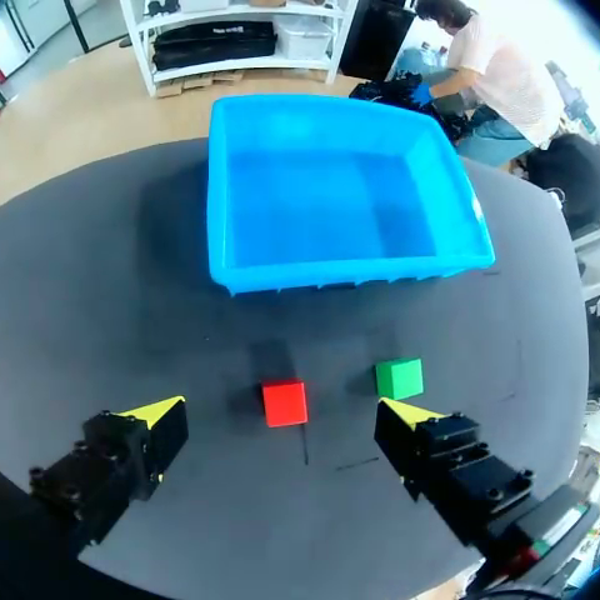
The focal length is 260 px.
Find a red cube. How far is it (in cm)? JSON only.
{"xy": [284, 396], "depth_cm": 17.9}
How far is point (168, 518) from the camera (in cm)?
17.5
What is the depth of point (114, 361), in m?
0.20
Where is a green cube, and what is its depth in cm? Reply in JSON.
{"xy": [400, 380], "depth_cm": 18.6}
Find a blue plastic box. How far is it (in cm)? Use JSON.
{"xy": [334, 190], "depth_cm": 23.5}
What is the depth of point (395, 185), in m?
0.25
